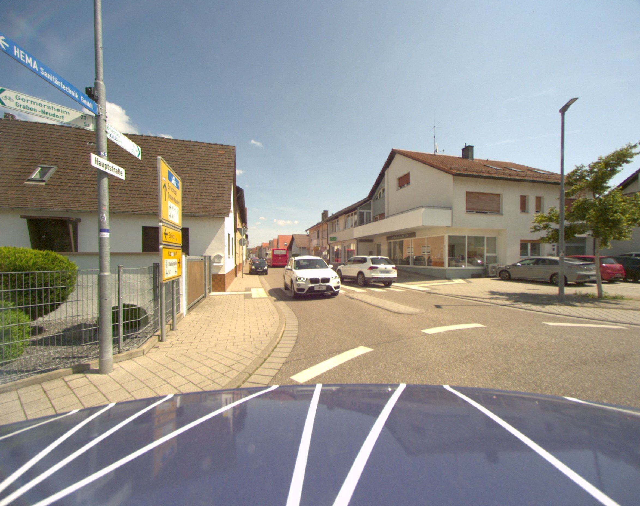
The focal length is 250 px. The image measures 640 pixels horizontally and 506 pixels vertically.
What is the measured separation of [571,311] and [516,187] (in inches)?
523

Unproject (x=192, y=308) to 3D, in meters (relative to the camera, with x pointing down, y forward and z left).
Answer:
(1.84, 8.12, 4.20)

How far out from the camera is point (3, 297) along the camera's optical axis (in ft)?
12.7

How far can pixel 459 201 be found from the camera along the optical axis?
16.1 meters

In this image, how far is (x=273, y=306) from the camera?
8.53 m

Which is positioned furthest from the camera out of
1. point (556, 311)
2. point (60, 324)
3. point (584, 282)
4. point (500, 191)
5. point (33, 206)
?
point (500, 191)

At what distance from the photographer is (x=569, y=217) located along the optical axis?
9.63 meters

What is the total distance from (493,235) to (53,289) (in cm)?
2167

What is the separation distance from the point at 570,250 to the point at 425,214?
43.9 ft

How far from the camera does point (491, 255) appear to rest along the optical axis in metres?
17.6

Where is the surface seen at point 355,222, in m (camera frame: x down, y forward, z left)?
(-3.40, 27.81, -3.91)

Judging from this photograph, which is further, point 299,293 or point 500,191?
point 500,191

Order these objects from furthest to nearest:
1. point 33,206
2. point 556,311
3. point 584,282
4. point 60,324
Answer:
point 584,282 > point 33,206 > point 556,311 > point 60,324

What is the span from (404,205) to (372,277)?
449 inches

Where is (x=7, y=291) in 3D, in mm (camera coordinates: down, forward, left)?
(617, 3900, 4965)

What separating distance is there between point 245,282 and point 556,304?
1501cm

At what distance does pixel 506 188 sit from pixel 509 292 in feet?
32.3

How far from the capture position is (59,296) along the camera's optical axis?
4537 millimetres

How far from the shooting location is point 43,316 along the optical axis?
4409 mm

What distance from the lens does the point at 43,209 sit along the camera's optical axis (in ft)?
30.5

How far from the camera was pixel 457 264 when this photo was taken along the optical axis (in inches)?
742

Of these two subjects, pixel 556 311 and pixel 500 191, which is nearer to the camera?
pixel 556 311

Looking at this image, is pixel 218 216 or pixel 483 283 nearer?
pixel 218 216
